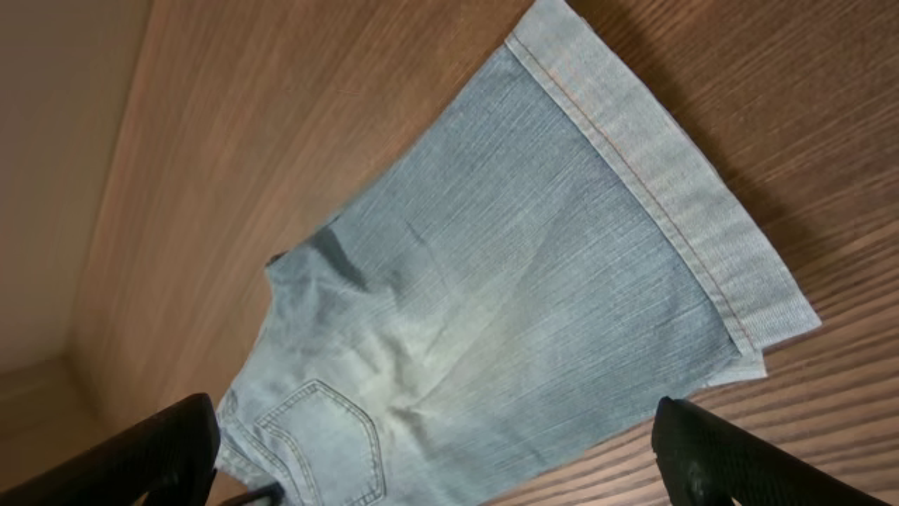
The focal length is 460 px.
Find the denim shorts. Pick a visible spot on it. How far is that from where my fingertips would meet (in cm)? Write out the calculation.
Where the fingertips would meet: at (444, 419), depth ≈ 9.5 cm
Denim shorts: at (548, 283), depth ≈ 26.5 cm
Ahead = object depth - fingertip depth = 26.5 - 9.5 = 17.0 cm
Right of the fingertips ≈ 6.0 cm
Down from the fingertips ≈ -1.7 cm
Distance = √(ahead² + right² + down²) = √(17.0² + 6.0² + (-1.7)²) = 18.1 cm
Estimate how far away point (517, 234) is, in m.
0.271
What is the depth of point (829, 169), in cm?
19.0
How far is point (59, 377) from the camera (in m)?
0.881
